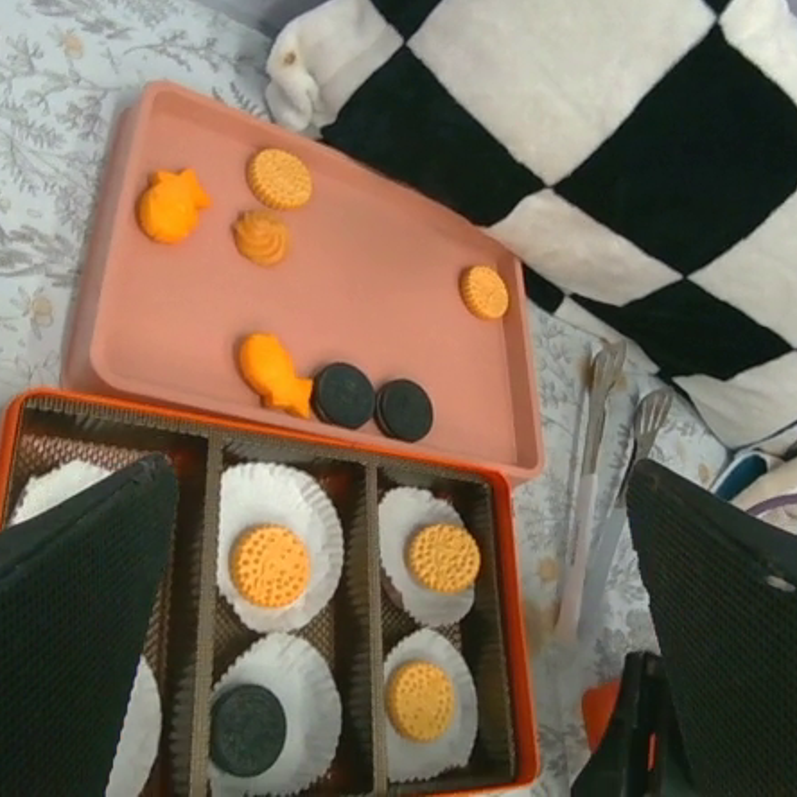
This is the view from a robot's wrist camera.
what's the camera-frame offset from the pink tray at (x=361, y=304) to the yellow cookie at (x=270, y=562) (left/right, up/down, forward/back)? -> 46mm to the left, then 162mm down, then 115mm back
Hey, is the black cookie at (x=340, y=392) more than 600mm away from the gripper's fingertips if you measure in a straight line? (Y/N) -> N
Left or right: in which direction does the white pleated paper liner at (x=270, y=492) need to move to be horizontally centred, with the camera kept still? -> Right
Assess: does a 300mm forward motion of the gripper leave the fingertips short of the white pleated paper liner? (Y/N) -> N
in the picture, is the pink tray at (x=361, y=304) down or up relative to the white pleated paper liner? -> Up
